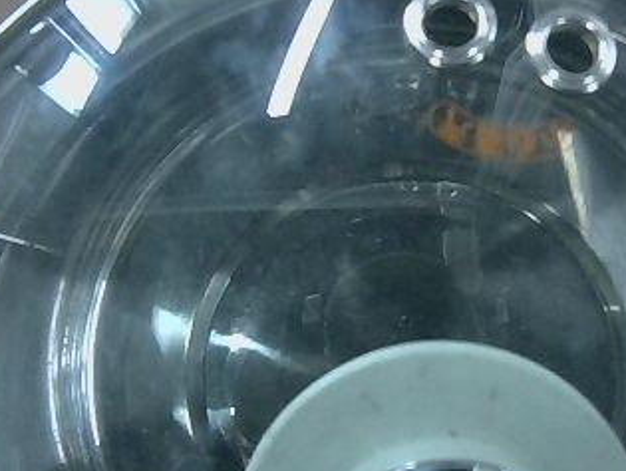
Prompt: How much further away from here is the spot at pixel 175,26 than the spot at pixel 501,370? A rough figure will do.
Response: Around 6 cm, I think.

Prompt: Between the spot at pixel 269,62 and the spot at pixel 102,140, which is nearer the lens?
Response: It's the spot at pixel 269,62.

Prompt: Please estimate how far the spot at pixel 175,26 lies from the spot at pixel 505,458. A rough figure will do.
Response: About 10 cm.

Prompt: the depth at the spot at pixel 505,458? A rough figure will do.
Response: The spot at pixel 505,458 sits about 12 cm away.

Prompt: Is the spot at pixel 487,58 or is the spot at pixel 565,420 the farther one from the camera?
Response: The spot at pixel 487,58.

